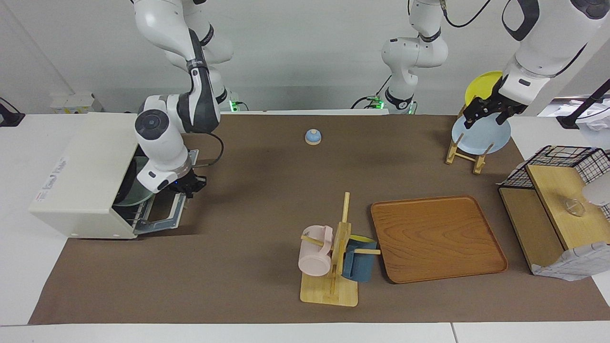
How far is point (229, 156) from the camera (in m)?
1.107
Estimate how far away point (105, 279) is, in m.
0.840
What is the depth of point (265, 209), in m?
0.982
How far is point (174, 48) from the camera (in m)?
0.709
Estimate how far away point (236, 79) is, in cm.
182.7
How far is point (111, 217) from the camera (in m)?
0.768
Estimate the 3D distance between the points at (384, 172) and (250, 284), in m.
0.601
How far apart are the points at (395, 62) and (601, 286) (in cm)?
96.2
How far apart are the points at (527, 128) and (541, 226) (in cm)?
49.3
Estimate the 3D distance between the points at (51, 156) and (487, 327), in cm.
152.9
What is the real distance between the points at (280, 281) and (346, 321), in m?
0.209
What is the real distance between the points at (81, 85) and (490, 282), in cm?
230.0
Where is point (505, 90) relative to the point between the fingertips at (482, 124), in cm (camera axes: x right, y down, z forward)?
-6.9, -3.9, -19.2
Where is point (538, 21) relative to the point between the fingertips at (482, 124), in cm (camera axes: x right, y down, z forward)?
-3.9, -15.4, -24.1
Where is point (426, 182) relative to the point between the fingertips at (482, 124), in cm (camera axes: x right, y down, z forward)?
-4.1, 16.5, 26.1
